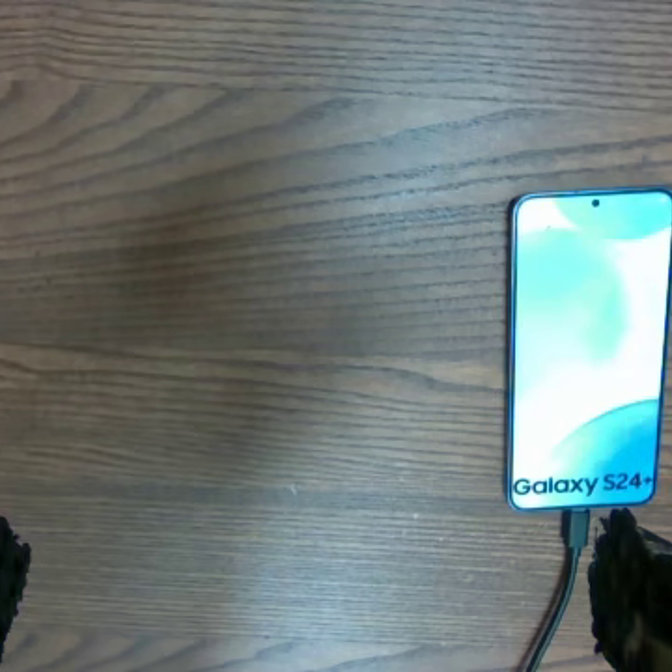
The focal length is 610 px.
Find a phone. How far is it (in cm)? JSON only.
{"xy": [588, 236], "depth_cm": 27.7}
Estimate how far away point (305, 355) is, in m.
0.297
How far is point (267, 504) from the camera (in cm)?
31.4
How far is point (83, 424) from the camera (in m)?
0.303
